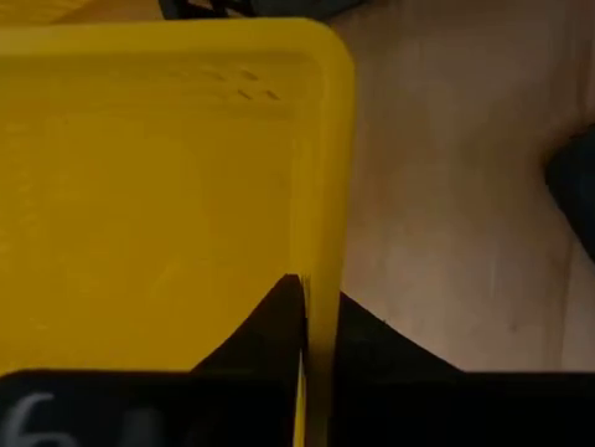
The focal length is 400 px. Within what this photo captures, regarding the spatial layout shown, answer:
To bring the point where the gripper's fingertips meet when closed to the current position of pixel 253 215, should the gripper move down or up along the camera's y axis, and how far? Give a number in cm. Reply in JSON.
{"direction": "up", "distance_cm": 2.3}

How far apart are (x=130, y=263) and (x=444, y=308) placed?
0.444 ft

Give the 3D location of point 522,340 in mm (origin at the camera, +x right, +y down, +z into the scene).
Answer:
(95, 50, 175)

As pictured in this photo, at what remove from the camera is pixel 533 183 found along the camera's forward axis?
0.159 meters

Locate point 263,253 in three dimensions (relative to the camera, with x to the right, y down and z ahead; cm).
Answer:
(-1.4, 1.2, 15.6)

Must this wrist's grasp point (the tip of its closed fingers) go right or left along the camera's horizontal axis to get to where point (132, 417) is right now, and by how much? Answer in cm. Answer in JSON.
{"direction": "left", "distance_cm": 1.7}

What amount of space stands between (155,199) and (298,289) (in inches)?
3.44

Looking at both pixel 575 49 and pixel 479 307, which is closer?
pixel 575 49

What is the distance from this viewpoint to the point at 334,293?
0.239 feet

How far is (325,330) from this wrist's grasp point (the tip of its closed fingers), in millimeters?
36

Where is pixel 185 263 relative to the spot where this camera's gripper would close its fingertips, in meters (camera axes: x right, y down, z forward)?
(-0.049, -0.004, 0.051)

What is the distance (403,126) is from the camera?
0.160 metres

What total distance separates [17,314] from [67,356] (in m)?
0.029

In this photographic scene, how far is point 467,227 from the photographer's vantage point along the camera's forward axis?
166 millimetres

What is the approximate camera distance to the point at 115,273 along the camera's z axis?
16.5cm

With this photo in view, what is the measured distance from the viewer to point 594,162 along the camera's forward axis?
15.1 centimetres

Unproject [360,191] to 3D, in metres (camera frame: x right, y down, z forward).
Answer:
(0.026, -0.013, 0.168)

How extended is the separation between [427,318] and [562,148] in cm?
8.4

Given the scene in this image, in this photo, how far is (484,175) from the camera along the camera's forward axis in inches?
6.32

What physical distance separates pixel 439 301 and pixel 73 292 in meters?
0.159

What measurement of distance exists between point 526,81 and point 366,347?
13.1 centimetres

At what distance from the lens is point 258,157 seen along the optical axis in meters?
0.145

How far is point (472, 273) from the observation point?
0.562 feet
